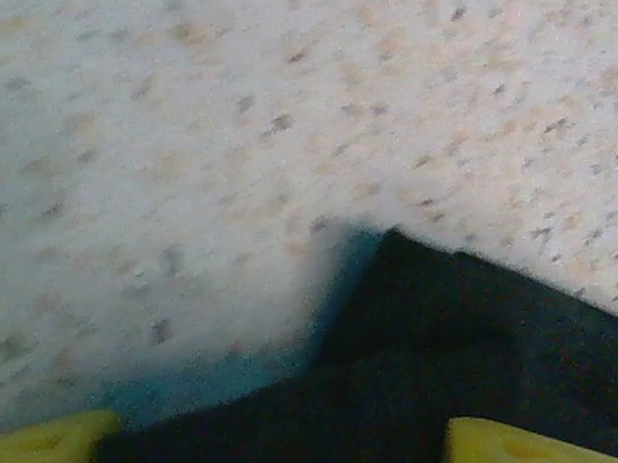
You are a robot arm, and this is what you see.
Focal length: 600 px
how far away is the black cloth at (397,443) from the camera in this shot
In centimetres, please. Just the number.
Answer: 10.0
quick q: the spot at (260,33) under 20 centimeters from the cam? Reply YES or NO.
Answer: YES.
What's the depth to the spot at (3,231), in centimetres? Just the number.
Answer: 8.2
So how far away from us is the spot at (395,328) in this picture, in centimetres? Just the number.
Answer: 11.2
Find the distance between the spot at (234,374) and the camera. In centimetres, please. Just the number.
Answer: 10.3
